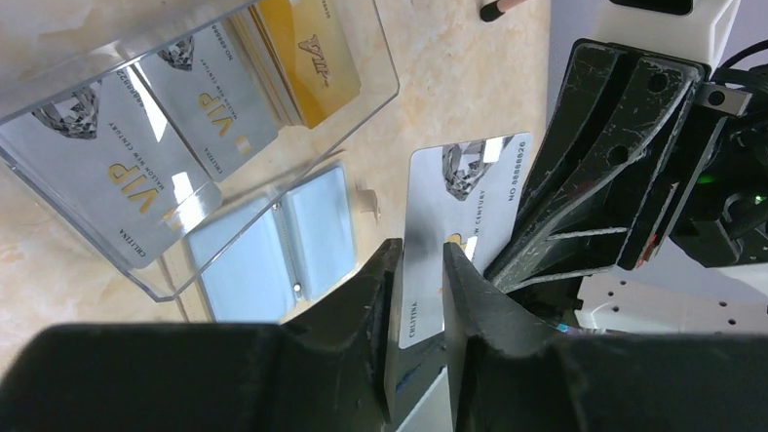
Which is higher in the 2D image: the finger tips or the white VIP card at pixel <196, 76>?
the white VIP card at pixel <196, 76>
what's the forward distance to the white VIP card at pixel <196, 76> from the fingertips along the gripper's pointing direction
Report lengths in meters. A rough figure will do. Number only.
0.12
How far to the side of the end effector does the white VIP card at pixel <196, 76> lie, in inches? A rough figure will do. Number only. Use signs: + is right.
-5
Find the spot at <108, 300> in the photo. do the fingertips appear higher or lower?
higher
